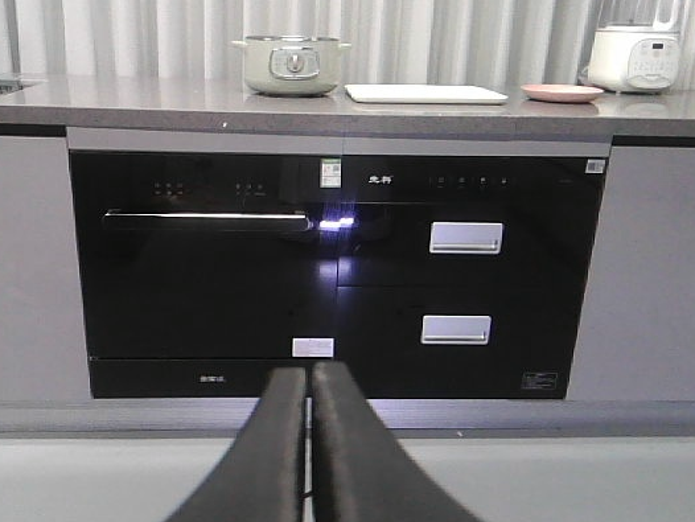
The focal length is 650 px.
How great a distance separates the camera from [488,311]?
1602 millimetres

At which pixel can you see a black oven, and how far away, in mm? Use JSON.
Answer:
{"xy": [208, 272], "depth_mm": 1486}

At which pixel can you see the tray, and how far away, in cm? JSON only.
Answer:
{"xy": [426, 93], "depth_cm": 169.2}

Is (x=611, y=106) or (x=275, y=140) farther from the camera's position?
(x=611, y=106)

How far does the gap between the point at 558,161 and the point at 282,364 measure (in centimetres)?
79.0

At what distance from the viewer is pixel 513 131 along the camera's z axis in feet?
4.694

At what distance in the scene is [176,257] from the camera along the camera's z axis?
1.462m

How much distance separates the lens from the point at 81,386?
156.5cm

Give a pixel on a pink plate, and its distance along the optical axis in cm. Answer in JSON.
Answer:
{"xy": [562, 93], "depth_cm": 163.6}

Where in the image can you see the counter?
(95, 98)

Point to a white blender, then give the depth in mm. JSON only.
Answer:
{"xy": [640, 33], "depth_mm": 1805}

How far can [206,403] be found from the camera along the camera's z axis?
5.332ft

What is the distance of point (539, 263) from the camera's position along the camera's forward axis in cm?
156.8

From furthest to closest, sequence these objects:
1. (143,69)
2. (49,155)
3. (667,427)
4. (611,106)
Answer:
(143,69) → (667,427) → (611,106) → (49,155)

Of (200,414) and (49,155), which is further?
(200,414)

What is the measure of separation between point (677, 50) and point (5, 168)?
67.71 inches

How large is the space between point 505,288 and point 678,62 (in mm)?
841

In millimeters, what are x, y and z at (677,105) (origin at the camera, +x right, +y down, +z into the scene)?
(810, -386, 1674)

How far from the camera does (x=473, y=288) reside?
1576 millimetres

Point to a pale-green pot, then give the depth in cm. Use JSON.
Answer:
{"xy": [291, 66], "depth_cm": 153.8}

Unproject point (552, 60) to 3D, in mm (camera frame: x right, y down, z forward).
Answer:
(630, -620, 2059)

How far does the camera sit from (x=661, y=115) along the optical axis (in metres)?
1.488

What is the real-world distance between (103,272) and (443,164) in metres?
0.800
